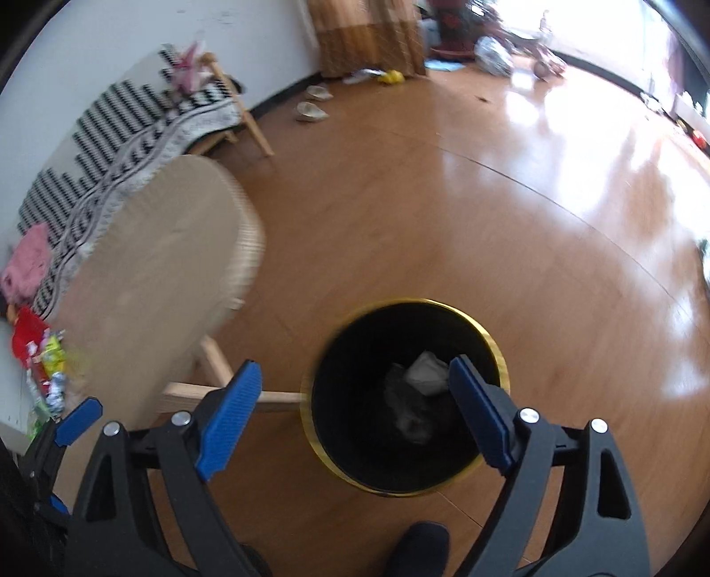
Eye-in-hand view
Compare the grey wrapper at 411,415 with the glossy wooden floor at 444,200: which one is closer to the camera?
the grey wrapper
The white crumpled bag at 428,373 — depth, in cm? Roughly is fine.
approx. 45 centimetres
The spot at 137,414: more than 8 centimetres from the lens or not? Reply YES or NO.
YES
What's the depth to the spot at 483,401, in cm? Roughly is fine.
approx. 8 centimetres
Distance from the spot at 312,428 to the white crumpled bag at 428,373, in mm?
approx. 235 millimetres
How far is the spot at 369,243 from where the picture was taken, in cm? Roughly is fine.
approx. 74 centimetres
